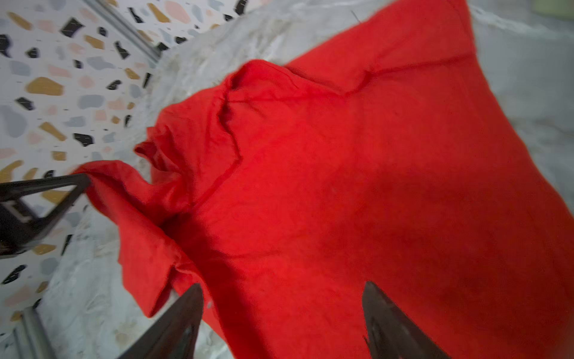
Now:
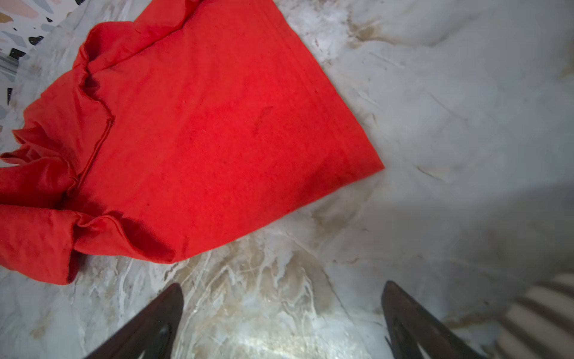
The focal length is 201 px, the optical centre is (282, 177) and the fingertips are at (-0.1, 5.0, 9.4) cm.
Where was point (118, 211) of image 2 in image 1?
[220, 272]
